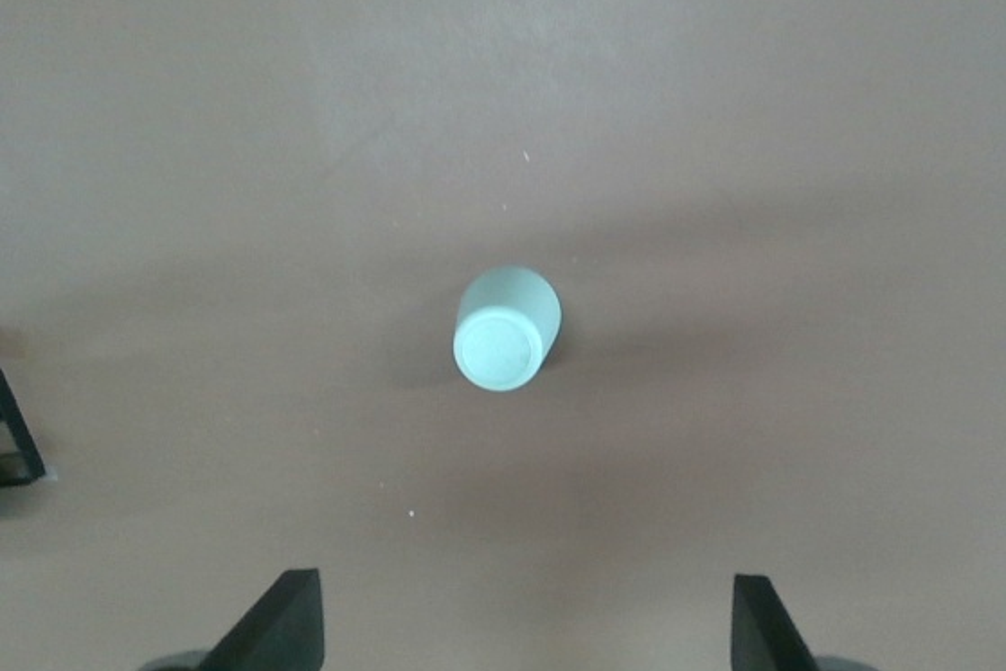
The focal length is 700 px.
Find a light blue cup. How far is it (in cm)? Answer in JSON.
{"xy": [510, 308], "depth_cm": 43.8}
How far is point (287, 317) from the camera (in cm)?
52.0
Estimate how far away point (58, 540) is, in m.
0.58
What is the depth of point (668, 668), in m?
0.62
